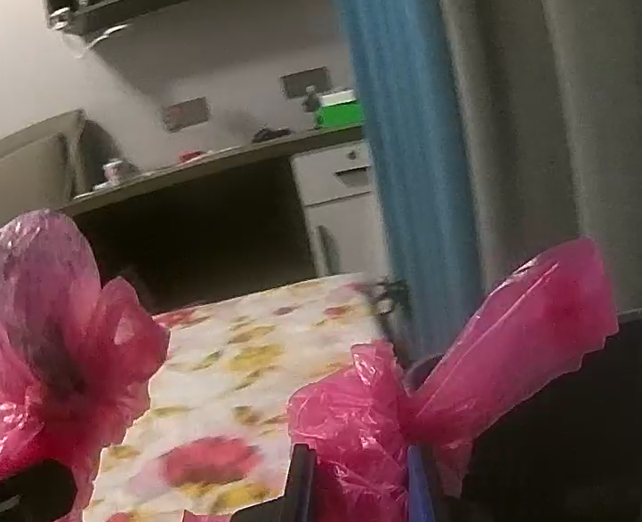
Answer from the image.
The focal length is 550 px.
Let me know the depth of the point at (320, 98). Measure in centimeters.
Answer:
193.3 cm
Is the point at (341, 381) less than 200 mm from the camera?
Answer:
Yep
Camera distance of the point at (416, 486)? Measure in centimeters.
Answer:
10.2 cm
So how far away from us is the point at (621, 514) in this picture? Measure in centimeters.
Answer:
40.6 cm
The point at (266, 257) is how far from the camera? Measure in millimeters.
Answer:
1728 mm
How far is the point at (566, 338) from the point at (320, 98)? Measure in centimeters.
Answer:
190.9 cm
